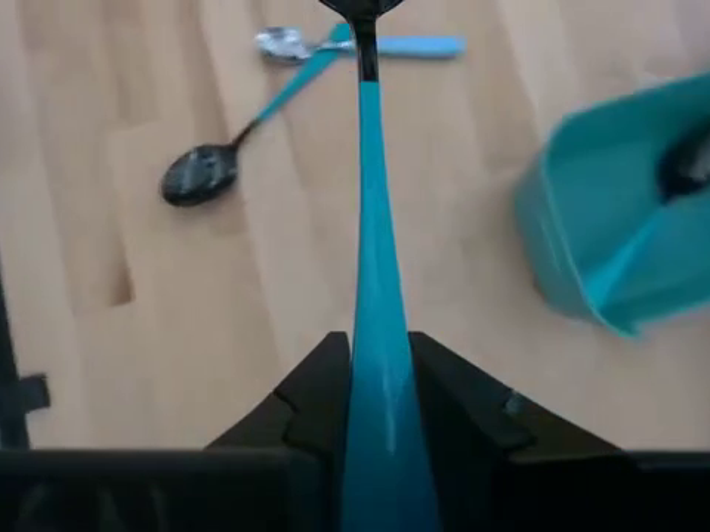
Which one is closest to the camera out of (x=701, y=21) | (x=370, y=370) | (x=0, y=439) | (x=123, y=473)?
(x=123, y=473)

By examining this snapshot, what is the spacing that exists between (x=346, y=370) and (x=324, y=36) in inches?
14.03

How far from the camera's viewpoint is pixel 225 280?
35.1cm

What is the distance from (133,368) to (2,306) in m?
0.107

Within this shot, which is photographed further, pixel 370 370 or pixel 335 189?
pixel 335 189

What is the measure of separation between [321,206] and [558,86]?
0.703ft

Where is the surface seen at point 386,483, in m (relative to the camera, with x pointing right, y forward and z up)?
(0.005, 0.079, -0.036)

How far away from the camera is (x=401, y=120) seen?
378mm

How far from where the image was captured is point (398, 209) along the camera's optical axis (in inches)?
14.56

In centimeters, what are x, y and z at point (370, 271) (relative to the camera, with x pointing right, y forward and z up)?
(0.3, 9.8, -0.1)

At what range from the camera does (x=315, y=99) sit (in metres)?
0.373

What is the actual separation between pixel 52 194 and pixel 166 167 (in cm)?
8.7

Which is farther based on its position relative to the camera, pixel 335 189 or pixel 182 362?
pixel 335 189

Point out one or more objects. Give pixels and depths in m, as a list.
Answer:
- smooth blue plastic handle (369,266): 0.099 m

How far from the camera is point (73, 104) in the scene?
1.162ft

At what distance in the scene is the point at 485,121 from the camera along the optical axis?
0.384 meters

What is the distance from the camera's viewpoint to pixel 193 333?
1.132 ft

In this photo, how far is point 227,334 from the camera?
1.139ft
